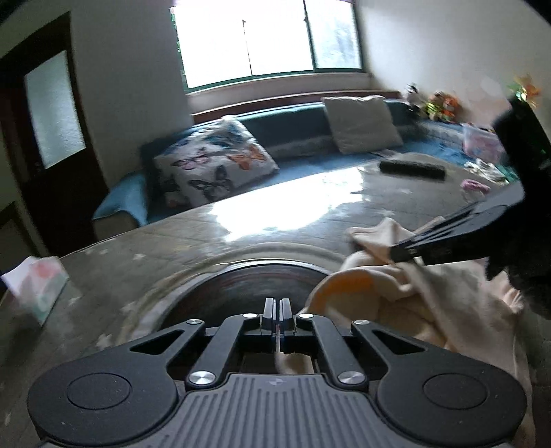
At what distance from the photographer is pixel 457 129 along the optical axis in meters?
1.513

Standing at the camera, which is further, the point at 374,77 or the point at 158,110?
the point at 374,77

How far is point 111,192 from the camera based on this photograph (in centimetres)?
122.0

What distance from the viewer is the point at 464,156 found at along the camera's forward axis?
143.2 centimetres

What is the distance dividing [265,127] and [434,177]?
4.736 ft

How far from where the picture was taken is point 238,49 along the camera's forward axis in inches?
79.19

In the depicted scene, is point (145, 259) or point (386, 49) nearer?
point (145, 259)

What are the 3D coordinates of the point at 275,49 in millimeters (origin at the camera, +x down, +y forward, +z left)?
(-2009, 2111, 26)

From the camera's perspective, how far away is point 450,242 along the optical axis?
0.156 meters

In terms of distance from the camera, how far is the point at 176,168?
135.2cm

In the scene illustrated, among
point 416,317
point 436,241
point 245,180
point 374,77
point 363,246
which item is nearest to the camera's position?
point 436,241

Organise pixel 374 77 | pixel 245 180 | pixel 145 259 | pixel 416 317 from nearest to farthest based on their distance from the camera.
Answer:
pixel 416 317 → pixel 145 259 → pixel 245 180 → pixel 374 77

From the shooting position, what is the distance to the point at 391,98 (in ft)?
7.185

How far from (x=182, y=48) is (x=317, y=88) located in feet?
4.797

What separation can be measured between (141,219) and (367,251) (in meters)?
1.153

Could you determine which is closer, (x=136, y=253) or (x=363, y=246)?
(x=363, y=246)

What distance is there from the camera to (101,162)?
4.980ft

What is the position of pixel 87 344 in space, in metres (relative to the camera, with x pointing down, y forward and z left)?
(0.127, 0.236, 0.238)

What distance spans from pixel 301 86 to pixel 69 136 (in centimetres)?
231.5

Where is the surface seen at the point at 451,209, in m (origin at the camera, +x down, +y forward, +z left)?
(-0.058, 0.369, -0.301)

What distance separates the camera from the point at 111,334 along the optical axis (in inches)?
9.86

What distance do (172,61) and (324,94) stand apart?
1445 mm

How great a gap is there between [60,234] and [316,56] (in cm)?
314.7
